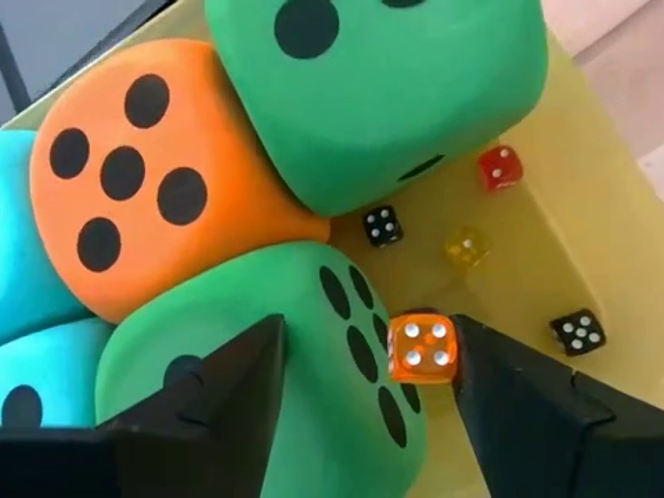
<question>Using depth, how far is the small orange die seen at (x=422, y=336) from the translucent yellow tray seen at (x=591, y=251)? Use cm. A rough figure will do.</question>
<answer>It comes to 11 cm.</answer>
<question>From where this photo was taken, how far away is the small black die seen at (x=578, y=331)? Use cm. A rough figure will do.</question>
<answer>Somewhere near 16 cm.</answer>
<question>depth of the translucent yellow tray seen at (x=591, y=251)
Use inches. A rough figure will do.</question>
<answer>The translucent yellow tray seen at (x=591, y=251) sits about 7 in away.</answer>
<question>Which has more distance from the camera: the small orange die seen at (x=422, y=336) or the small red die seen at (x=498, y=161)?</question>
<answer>The farther one is the small red die.</answer>
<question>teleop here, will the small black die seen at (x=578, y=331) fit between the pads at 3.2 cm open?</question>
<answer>yes</answer>
